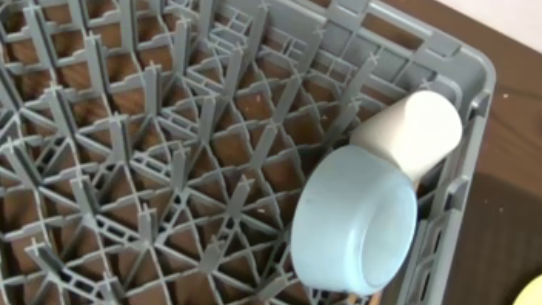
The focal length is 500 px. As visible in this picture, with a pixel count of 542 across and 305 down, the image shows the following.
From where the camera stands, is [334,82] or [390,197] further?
[334,82]

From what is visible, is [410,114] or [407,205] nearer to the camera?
[407,205]

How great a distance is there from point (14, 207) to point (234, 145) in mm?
198

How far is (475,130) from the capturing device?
0.430 metres

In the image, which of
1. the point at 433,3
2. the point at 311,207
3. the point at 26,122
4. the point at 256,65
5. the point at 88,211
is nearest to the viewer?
the point at 311,207

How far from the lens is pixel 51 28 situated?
48.9 centimetres

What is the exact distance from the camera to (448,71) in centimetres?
48.3

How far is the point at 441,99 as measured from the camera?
1.409 feet

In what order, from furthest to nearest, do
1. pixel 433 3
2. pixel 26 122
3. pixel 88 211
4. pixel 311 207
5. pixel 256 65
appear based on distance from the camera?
pixel 433 3
pixel 256 65
pixel 26 122
pixel 88 211
pixel 311 207

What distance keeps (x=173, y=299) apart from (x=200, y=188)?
0.099 metres

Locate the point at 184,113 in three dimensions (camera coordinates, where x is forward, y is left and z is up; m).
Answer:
(0.481, 0.083, 0.037)

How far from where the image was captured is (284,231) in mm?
444

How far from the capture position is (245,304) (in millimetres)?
419

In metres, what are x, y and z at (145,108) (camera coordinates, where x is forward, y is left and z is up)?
(0.478, 0.119, 0.042)

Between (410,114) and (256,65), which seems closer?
(410,114)

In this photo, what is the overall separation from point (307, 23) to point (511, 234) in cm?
29.8

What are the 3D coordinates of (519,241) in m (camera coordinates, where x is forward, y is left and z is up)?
(0.501, -0.252, -0.090)

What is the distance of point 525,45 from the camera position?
0.626 metres

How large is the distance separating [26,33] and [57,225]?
0.644 ft

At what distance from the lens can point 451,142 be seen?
41.7 cm

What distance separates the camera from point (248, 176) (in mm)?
464

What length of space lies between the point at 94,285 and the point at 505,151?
1.454 feet

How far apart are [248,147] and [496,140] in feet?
0.931
